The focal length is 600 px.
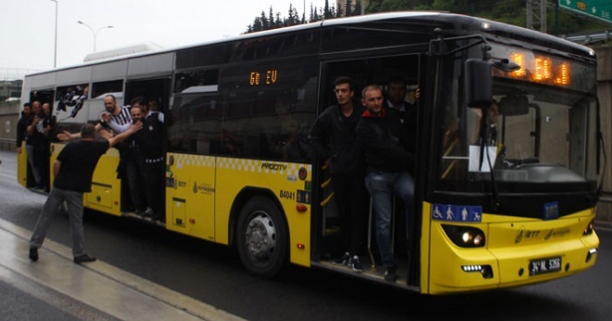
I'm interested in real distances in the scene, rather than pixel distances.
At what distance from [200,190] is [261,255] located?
1.42 meters

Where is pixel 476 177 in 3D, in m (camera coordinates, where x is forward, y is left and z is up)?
(5.03, -1.43, -0.15)

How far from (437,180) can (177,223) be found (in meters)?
4.36

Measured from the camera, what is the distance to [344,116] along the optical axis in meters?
6.12

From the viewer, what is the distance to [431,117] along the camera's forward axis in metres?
5.12

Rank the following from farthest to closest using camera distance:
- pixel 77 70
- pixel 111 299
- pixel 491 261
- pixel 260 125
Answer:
pixel 77 70 → pixel 260 125 → pixel 111 299 → pixel 491 261

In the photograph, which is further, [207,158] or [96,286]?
[207,158]

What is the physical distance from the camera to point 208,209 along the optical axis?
772cm

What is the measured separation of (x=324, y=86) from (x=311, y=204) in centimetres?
125

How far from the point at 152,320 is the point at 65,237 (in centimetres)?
462

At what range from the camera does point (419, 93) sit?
530cm

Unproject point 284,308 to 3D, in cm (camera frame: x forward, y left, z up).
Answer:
(588, 21, -145)

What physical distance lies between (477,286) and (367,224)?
5.66 ft

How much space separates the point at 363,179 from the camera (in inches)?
238

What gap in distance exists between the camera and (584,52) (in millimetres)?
6045

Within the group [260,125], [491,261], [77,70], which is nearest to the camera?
[491,261]

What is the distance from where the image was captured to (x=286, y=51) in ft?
22.3

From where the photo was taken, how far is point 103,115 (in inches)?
398

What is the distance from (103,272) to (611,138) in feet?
37.6

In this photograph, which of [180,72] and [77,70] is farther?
[77,70]

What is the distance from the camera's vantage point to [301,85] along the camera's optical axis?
21.5ft

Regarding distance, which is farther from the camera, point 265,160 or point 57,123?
point 57,123

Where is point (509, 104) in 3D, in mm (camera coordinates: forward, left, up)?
(5422, -1844, 510)
